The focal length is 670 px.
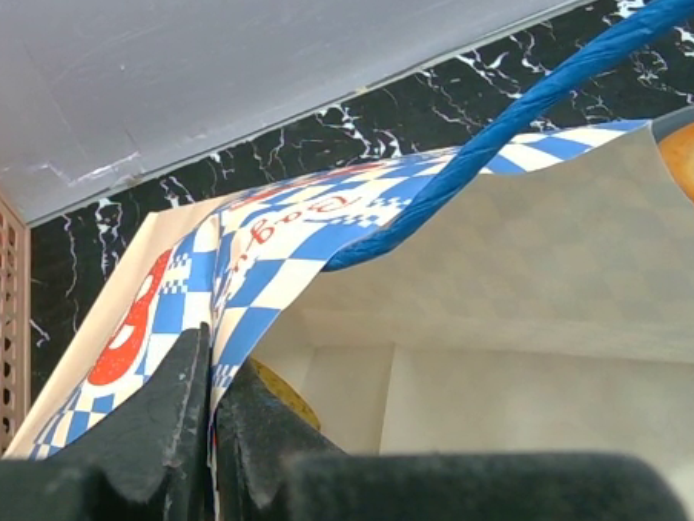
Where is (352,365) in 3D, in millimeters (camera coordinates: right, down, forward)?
(1, 54, 349)

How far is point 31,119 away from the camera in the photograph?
1.654 feet

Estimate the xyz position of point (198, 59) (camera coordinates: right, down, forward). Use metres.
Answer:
(-0.120, -0.163, 0.527)

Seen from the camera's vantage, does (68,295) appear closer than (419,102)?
Yes

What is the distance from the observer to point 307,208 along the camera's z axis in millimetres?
131

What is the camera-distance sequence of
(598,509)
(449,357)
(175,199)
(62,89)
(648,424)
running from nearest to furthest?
1. (598,509)
2. (648,424)
3. (449,357)
4. (62,89)
5. (175,199)

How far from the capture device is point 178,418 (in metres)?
0.09

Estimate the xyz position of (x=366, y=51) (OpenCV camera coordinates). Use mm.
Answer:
(14, -179, 583)

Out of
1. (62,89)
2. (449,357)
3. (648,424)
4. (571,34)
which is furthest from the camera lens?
(571,34)

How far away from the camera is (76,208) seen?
552 millimetres

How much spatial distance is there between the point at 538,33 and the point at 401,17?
117 millimetres

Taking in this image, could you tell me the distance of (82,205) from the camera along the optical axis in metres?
0.55

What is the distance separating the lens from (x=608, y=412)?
0.961ft

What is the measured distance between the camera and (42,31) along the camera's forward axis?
17.99 inches

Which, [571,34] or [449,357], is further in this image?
[571,34]

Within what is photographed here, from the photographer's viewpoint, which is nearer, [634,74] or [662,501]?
[662,501]

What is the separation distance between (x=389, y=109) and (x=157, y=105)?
0.637 ft

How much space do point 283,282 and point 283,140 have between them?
467mm

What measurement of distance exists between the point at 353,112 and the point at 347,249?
0.47 metres

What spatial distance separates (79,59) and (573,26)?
0.41 meters

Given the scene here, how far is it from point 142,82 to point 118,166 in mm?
84

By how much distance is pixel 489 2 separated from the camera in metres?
0.60

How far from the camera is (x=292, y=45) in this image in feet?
1.81
